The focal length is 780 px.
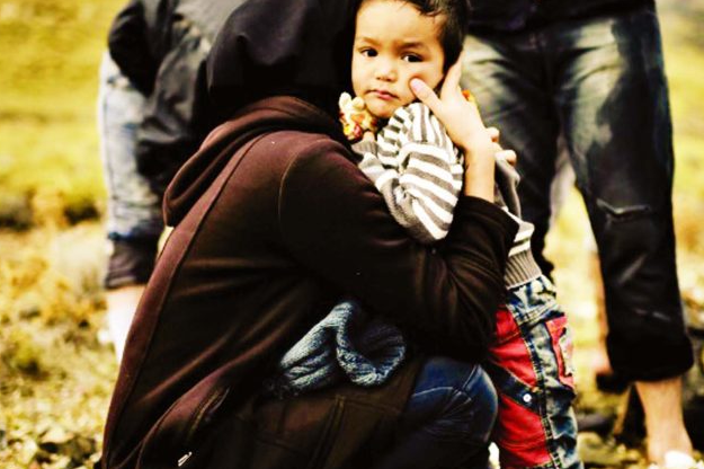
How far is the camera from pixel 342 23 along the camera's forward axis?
203 cm

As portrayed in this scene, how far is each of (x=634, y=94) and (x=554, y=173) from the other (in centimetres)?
51

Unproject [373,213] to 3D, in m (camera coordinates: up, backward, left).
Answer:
(0.05, -1.71, -0.05)

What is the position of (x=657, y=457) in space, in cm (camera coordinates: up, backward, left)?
(-75, -256, -102)

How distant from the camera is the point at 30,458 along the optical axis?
3.07 m

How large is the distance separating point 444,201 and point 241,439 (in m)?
0.71

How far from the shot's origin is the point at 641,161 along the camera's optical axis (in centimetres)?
247

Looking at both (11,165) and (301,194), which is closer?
(301,194)

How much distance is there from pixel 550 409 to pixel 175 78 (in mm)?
1771

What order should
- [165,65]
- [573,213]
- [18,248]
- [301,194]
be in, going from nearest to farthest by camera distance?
[301,194], [165,65], [18,248], [573,213]

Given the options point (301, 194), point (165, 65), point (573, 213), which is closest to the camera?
point (301, 194)

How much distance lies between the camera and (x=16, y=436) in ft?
10.8

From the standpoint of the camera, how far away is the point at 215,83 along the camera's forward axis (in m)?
1.90

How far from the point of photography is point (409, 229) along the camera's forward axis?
1.80 metres

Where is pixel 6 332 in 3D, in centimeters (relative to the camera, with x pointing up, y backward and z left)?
(-54, -440, 190)

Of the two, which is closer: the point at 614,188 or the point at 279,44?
the point at 279,44

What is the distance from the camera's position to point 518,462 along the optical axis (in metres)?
2.00

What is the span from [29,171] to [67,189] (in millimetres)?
2339

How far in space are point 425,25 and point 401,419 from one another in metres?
1.01

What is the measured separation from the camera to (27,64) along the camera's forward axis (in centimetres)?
3667

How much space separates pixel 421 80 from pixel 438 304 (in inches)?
25.8

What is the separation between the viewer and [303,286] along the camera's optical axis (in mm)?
1799

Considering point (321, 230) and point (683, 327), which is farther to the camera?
point (683, 327)
